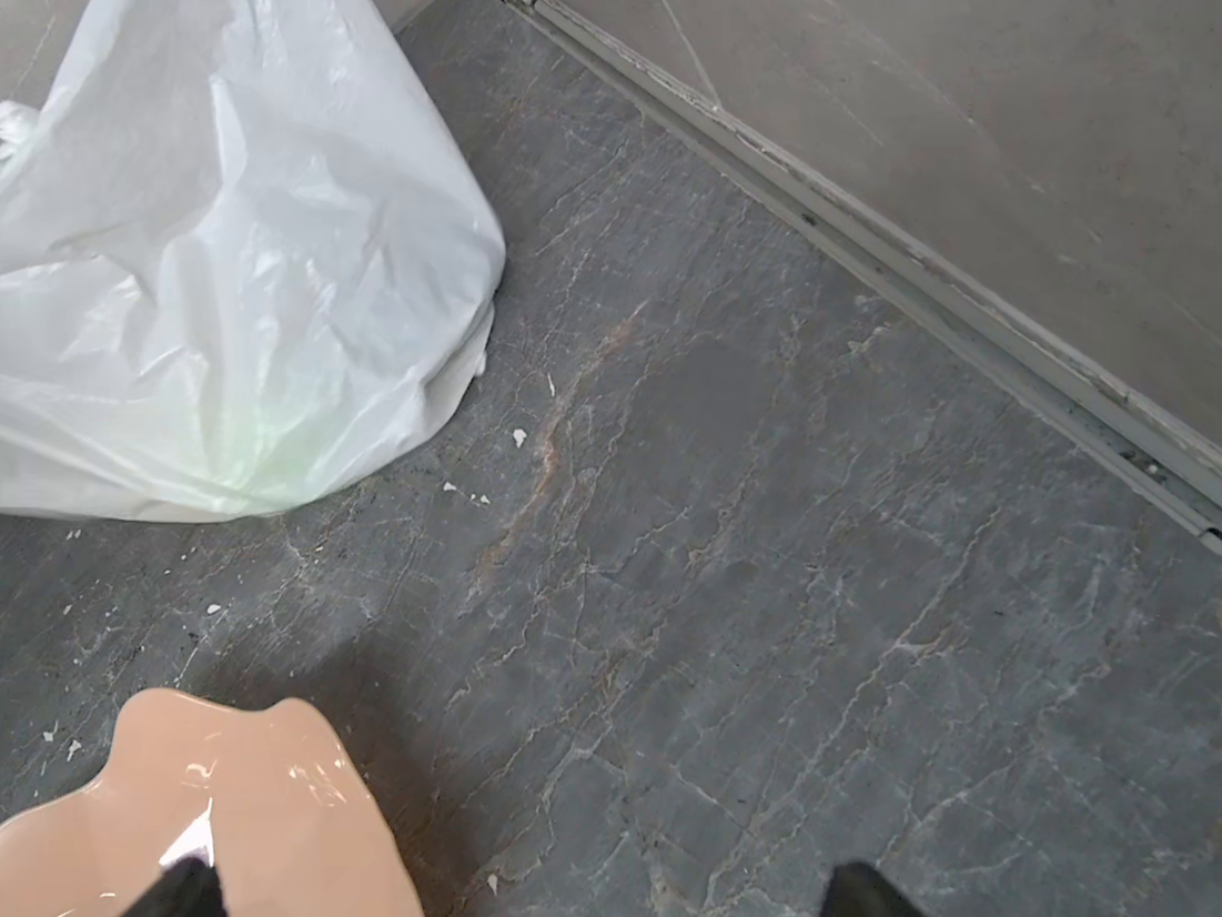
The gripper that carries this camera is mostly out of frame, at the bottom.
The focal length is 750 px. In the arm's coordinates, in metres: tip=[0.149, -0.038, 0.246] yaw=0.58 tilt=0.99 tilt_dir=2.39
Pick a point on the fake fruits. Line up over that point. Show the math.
Fake fruits: at (244, 464)
Spot straight below the gripper: (734, 883)
Error right in the image ≈ -0.223 m
Error up in the image ≈ 0.189 m
Image right, in the arm's axes = (cos(yaw), sin(yaw)) = (cos(0.58), sin(0.58)) = (0.836, 0.548)
Image up, in the arm's axes = (-sin(yaw), cos(yaw)) = (-0.548, 0.836)
Move = error right · image right + error up · image up = -0.223 · (0.836, 0.548) + 0.189 · (-0.548, 0.836) = (-0.290, 0.036) m
Goal = tip + move = (0.149, -0.038) + (-0.290, 0.036) = (-0.141, -0.002) m
Length of the move = √((-0.290)² + 0.036²) = 0.292 m
Lined up before the move (within 0.02 m)? 0.292 ≥ 0.02, so no
